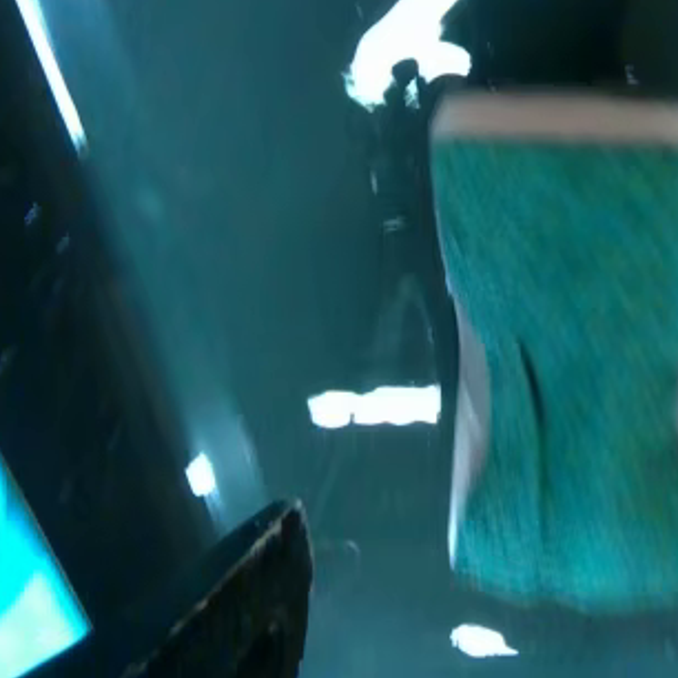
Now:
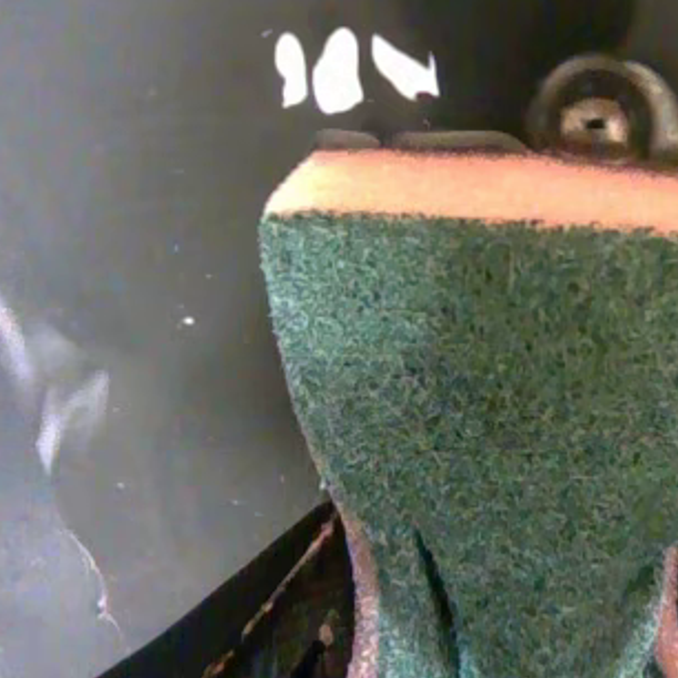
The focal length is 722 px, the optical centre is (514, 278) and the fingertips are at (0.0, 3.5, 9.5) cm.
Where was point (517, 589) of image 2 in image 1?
[584, 371]
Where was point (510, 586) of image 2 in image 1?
[580, 369]
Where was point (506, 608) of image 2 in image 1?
[576, 383]
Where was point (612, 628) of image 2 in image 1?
[648, 395]
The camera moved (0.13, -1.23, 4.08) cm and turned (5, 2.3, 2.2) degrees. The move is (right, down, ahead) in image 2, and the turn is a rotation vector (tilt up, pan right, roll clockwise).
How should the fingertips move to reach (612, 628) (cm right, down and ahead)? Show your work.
Match in image 1: (648, 395)
Lens distortion: small
With the camera's turn undone = (648, 395) rotated by (-5, -2.3, -2.2) degrees = (626, 455)
Disparity in y = 455 - 628 = -173 px
Pixels from centre = 455 - 278 = 177 px
Depth = (focal length × move down - pixels from centre × move ahead) / disparity = (722 × (-1.23) - 177 × 4.08) / (-173) = (-888.06 - 722.16) / (-173) = -1610.22 / (-173) = 9.3 cm
Right of the camera = (x - centre x) × depth / focal length = (612 - 514) × 9.3 / 722 = 1.3 cm
Down from the camera = (y - centre y) × depth / focal length = (628 - 278) × 9.3 / 722 = 4.5 cm
Offset = (right, down, depth) - fingertips = (1.3, 4.5, 9.3) - (0.0, 3.5, 9.5) = (1.3, 1.0, -0.2) cm
Would closing now pinch that exact spot? yes
